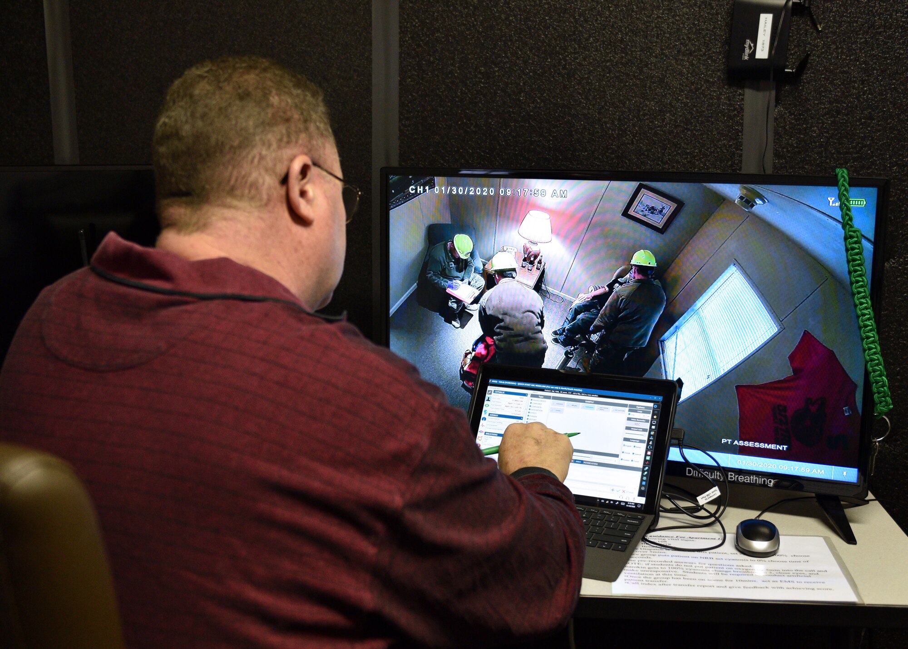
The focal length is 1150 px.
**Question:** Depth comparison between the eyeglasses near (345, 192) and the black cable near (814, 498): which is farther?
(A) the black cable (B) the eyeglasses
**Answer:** A

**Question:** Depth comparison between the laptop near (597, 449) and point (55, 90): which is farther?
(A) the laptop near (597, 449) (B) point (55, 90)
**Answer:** B

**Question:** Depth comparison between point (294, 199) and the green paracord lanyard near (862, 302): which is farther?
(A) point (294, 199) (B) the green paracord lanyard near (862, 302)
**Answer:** B

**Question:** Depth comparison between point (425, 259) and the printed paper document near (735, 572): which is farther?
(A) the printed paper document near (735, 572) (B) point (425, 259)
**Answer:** B

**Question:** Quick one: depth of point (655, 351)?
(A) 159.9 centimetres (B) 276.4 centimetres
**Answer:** A

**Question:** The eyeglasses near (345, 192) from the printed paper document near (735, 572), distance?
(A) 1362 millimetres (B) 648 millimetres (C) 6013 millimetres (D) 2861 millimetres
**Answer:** B

